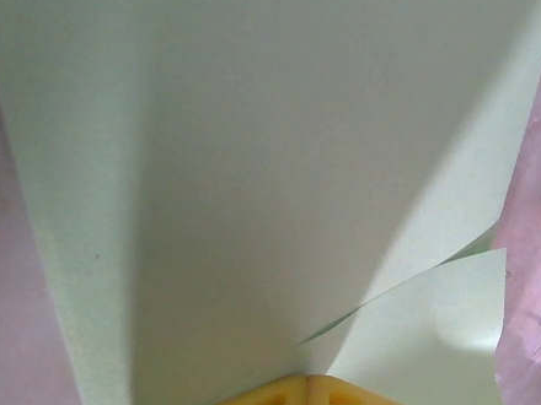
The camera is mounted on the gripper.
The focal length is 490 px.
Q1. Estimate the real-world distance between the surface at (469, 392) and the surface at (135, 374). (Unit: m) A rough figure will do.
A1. 0.11 metres

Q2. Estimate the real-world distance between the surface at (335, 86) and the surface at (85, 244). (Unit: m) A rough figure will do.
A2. 0.04 metres

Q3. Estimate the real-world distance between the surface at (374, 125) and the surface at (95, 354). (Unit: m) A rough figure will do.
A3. 0.05 metres

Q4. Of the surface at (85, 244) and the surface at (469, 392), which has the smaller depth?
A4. the surface at (85, 244)

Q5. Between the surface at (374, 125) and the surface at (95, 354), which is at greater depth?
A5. the surface at (374, 125)

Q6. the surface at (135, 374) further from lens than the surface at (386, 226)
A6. no

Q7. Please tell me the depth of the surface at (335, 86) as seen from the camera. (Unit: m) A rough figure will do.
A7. 0.07 metres

